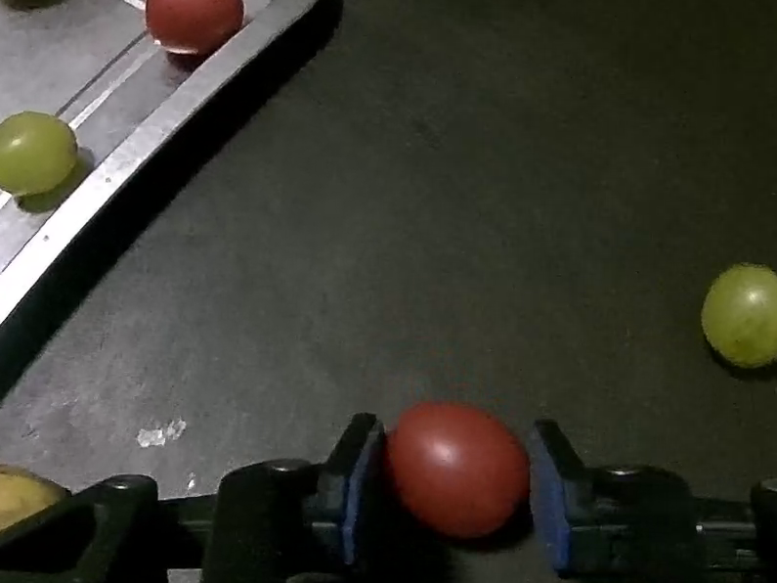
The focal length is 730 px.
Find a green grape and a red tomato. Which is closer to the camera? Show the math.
Green grape: pixel (750, 316), depth ≈ 17.6 cm
Red tomato: pixel (458, 468), depth ≈ 14.1 cm
Compare the depths: 14.1 < 17.6
Closer to the camera: red tomato
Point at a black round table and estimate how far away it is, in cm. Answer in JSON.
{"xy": [544, 30], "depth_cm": 24.5}
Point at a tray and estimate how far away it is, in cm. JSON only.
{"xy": [251, 21], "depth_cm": 21.9}
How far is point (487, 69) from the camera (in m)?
0.235
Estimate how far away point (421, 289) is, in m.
0.196
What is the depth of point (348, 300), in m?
0.193
